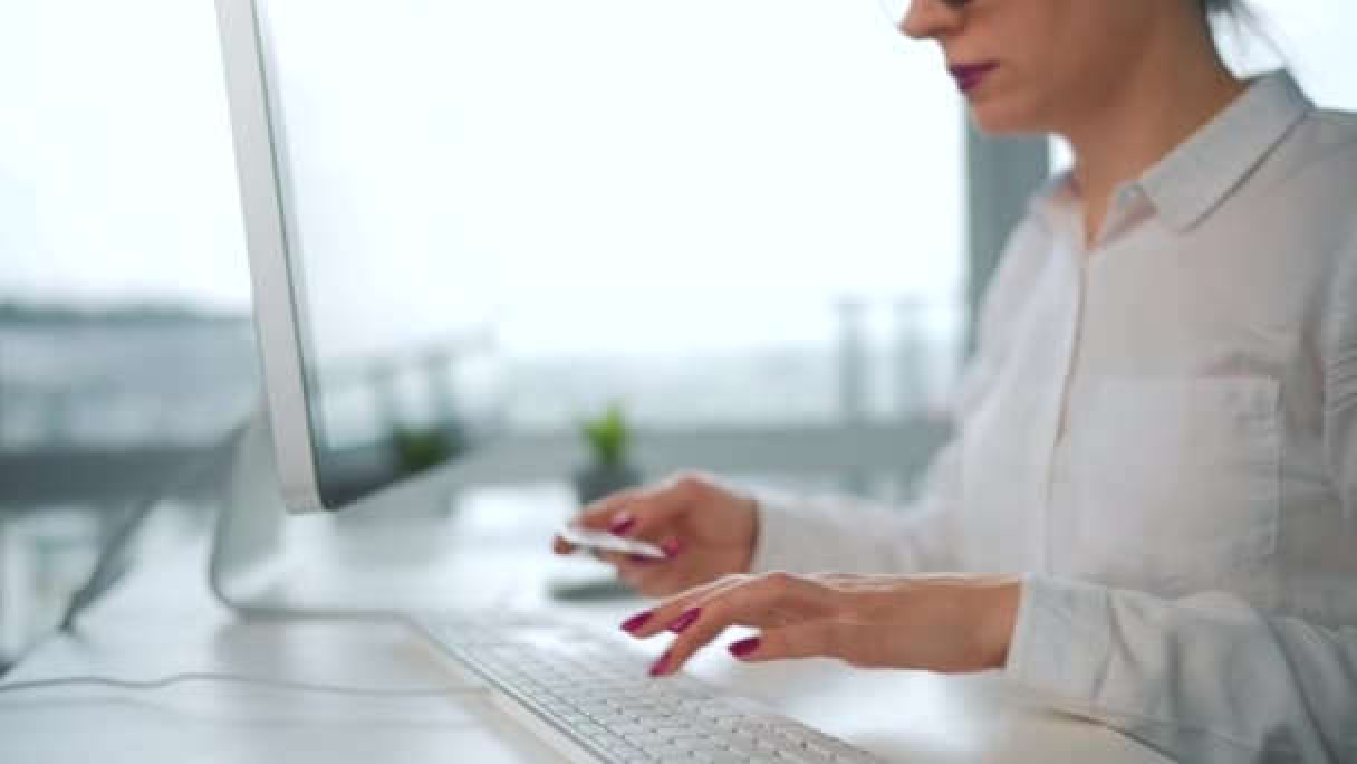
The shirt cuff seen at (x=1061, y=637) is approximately 5 cm in width.
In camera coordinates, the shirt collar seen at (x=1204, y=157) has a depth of 113 cm.
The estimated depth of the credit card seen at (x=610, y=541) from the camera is 117 cm.
